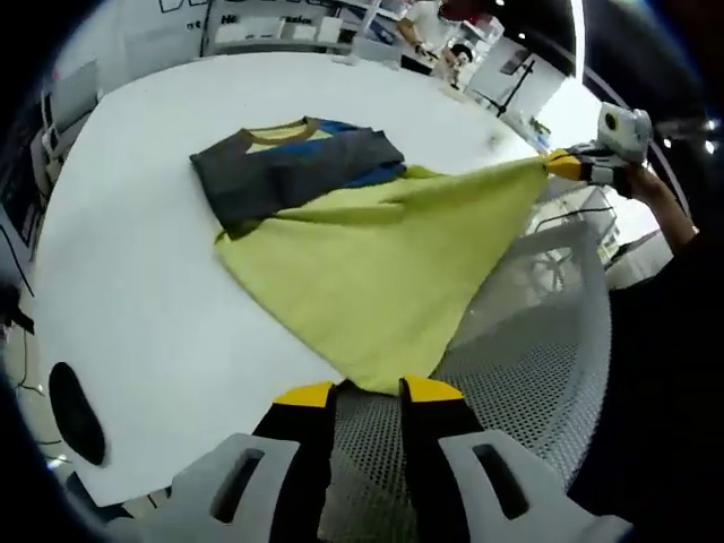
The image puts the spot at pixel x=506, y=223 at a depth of 252 millimeters.
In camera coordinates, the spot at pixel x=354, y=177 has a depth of 312 millimeters.
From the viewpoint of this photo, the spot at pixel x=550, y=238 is 287 millimeters away.
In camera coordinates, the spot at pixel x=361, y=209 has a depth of 275 millimeters.
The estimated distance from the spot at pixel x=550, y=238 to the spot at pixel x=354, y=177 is 310 millimeters.
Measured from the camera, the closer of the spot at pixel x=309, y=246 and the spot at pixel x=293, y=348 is the spot at pixel x=293, y=348.
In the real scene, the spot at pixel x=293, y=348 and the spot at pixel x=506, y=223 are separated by 268 millimeters, point to point.
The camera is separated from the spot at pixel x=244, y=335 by 175 millimeters.
